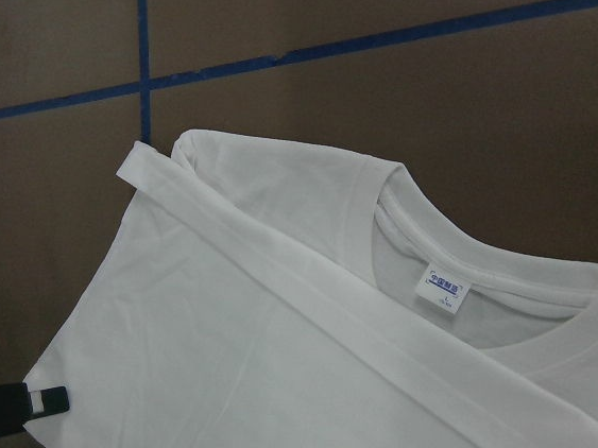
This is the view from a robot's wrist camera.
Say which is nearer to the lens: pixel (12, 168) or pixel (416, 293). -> Pixel (416, 293)
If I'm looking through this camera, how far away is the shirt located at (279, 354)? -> 374 mm
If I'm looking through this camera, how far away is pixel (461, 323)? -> 332 mm
